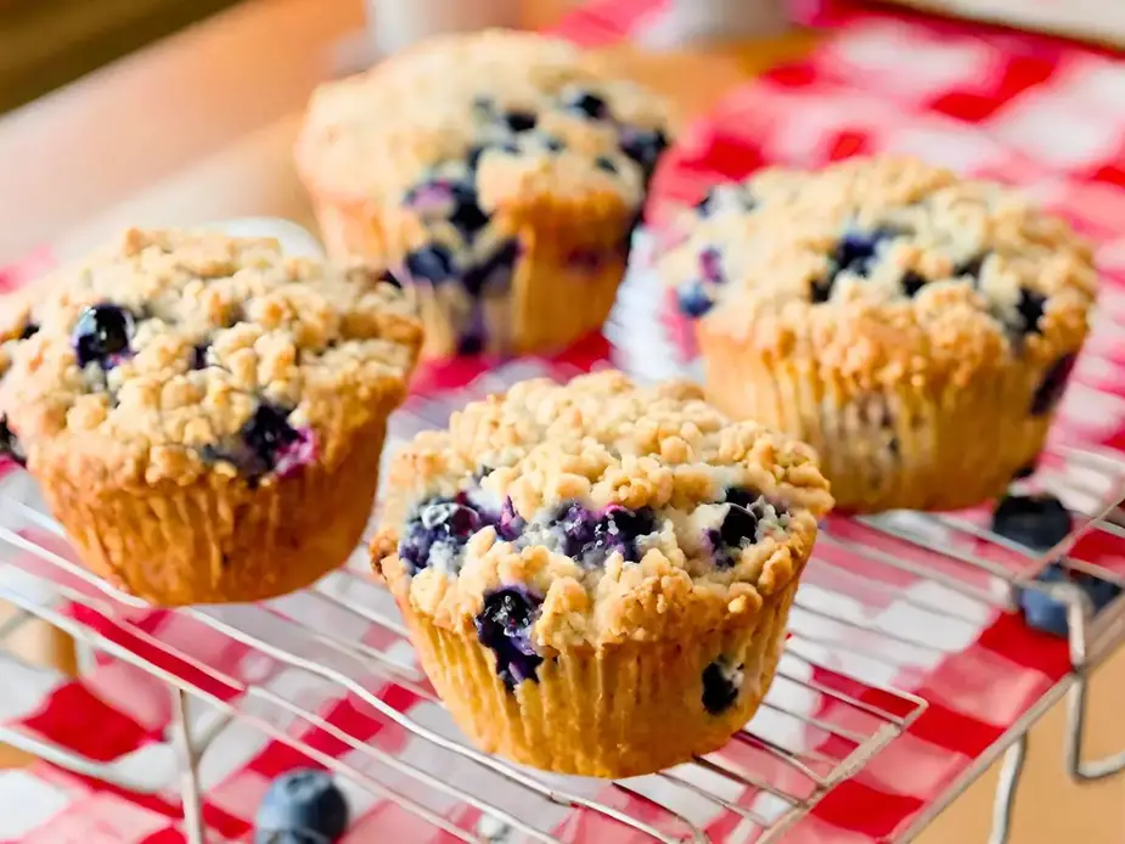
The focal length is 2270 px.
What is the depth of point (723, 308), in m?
0.452
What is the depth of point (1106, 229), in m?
0.555
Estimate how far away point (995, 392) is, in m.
0.438
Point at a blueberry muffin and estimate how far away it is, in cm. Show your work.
Location: (598, 569)
Edges: (380, 573), (806, 558)
Size in pixels = √((806 - 380)² + (573 - 558)²) = 426 px
Physical size ≈ 7.2 cm
Distance from the camera = focal length · physical size / size in pixels = 2270 · 7.2 / 426 = 38.4 cm
